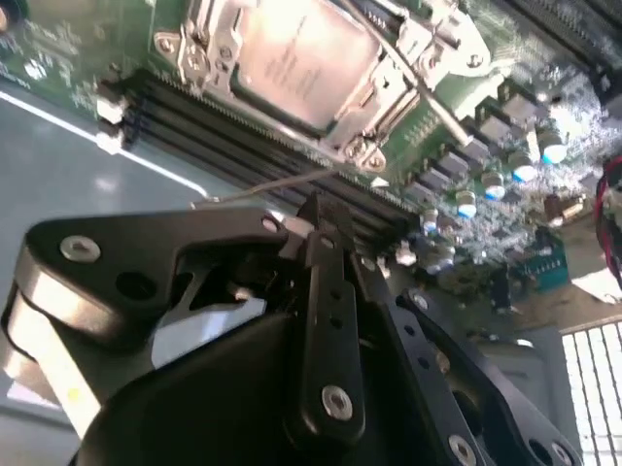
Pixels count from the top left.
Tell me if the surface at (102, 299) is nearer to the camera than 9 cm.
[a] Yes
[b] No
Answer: [a] Yes
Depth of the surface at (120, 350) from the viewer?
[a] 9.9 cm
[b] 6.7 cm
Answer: [b] 6.7 cm
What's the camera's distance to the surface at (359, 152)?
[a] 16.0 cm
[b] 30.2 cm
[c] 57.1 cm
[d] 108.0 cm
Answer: [a] 16.0 cm
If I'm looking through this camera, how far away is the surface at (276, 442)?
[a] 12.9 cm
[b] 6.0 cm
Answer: [b] 6.0 cm
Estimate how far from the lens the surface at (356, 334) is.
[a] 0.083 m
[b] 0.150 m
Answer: [a] 0.083 m
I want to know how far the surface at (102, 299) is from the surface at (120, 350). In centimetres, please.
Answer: 1.1 cm.
